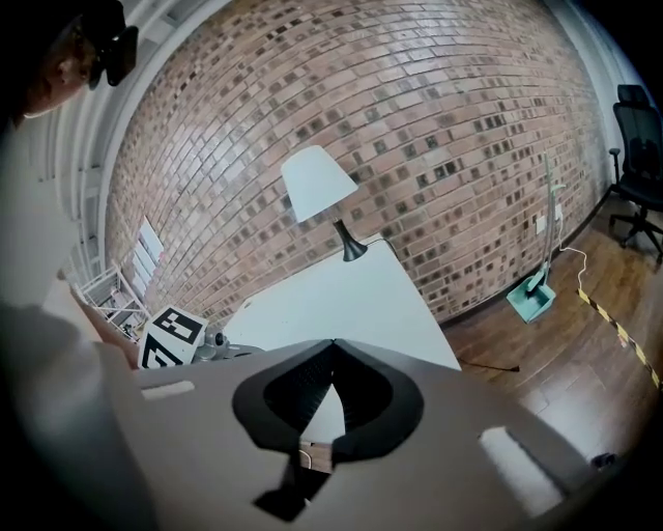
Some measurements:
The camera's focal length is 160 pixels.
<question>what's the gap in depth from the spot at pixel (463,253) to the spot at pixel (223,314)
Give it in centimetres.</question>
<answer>34.4 centimetres</answer>
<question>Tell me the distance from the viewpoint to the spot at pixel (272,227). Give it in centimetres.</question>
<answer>64.8 centimetres</answer>
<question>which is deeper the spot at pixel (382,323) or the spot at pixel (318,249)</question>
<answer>the spot at pixel (318,249)</answer>
